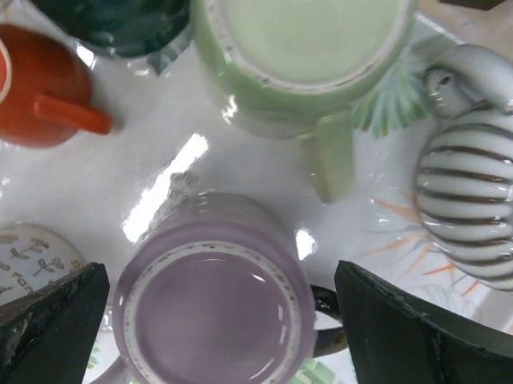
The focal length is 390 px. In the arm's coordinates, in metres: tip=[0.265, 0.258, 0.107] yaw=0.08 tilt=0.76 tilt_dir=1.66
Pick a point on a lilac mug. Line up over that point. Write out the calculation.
Lilac mug: at (218, 301)
Spot straight below the gripper: (220, 270)
Offset right in the image ≈ -0.001 m
Offset up in the image ≈ -0.012 m
Image right, in the arm's axes = (cos(yaw), sin(yaw)) = (cos(0.08), sin(0.08)) = (0.997, 0.080)
Image up, in the arm's axes = (-sin(yaw), cos(yaw)) = (-0.080, 0.997)
Move = offset right × image right + offset up × image up = -0.001 × (0.997, 0.080) + (-0.012) × (-0.080, 0.997) = (0.000, -0.012) m
Target = tip + move = (0.265, 0.258) + (0.000, -0.012) = (0.265, 0.246) m
Length of the move = √(0.000² + (-0.012)²) = 0.012 m
Lined up already (within 0.02 m)? 0.012 < 0.02, so yes
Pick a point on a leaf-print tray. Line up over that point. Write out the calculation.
Leaf-print tray: at (95, 187)
Spot straight below the gripper: (220, 270)
Offset right in the image ≈ -0.078 m
Offset up in the image ≈ 0.029 m
Image right, in the arm's axes = (cos(yaw), sin(yaw)) = (cos(0.08), sin(0.08)) = (0.997, 0.080)
Image up, in the arm's axes = (-sin(yaw), cos(yaw)) = (-0.080, 0.997)
Move = offset right × image right + offset up × image up = -0.078 × (0.997, 0.080) + 0.029 × (-0.080, 0.997) = (-0.080, 0.023) m
Target = tip + move = (0.265, 0.258) + (-0.080, 0.023) = (0.185, 0.281) m
Length of the move = √((-0.080)² + 0.023²) = 0.083 m
Lined up already (within 0.02 m)? 0.083 ≥ 0.02, so no
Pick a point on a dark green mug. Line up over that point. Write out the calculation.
Dark green mug: at (126, 29)
Spot straight below the gripper: (220, 270)
Offset right in the image ≈ -0.047 m
Offset up in the image ≈ 0.106 m
Image right, in the arm's axes = (cos(yaw), sin(yaw)) = (cos(0.08), sin(0.08)) = (0.997, 0.080)
Image up, in the arm's axes = (-sin(yaw), cos(yaw)) = (-0.080, 0.997)
Move = offset right × image right + offset up × image up = -0.047 × (0.997, 0.080) + 0.106 × (-0.080, 0.997) = (-0.055, 0.102) m
Target = tip + move = (0.265, 0.258) + (-0.055, 0.102) = (0.210, 0.360) m
Length of the move = √((-0.055)² + 0.102²) = 0.116 m
Lined up already (within 0.02 m)? 0.116 ≥ 0.02, so no
